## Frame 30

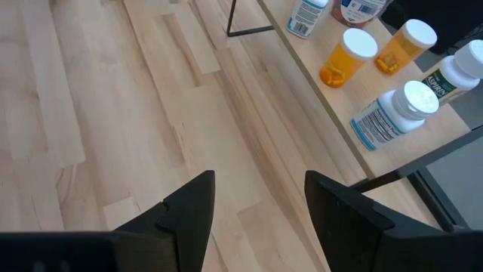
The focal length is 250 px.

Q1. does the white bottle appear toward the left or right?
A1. right

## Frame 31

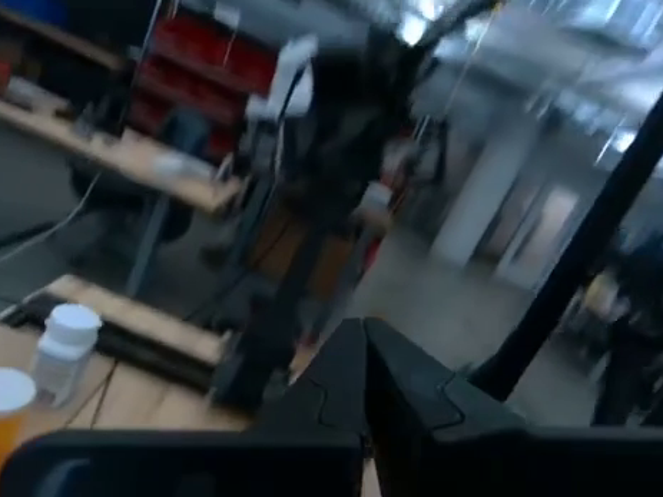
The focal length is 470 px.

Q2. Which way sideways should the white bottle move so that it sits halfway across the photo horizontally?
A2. right

